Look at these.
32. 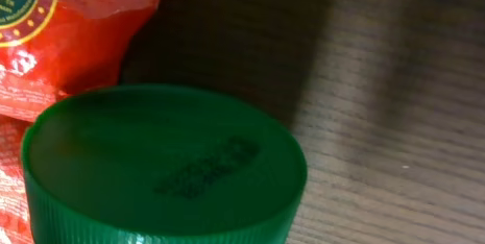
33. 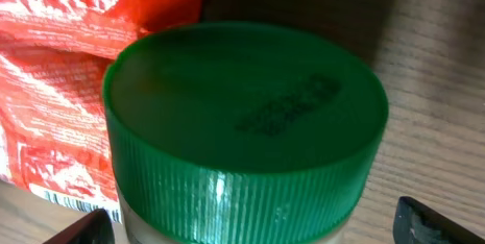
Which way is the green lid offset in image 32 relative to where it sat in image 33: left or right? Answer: left
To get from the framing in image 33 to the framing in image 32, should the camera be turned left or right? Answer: right
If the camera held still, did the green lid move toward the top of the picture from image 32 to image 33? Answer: yes
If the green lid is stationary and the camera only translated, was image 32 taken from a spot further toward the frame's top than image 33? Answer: yes
